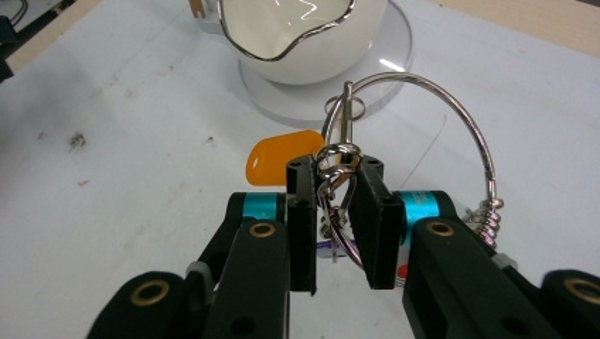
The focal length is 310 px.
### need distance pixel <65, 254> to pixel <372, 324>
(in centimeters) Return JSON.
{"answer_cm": 26.8}

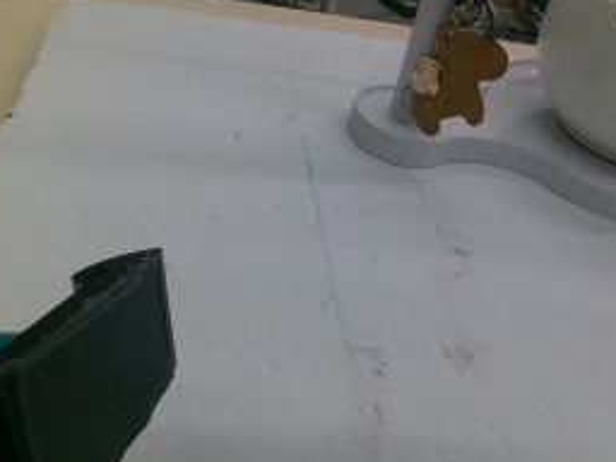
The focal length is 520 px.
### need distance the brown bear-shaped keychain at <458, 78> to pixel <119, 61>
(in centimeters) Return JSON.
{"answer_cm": 18.2}

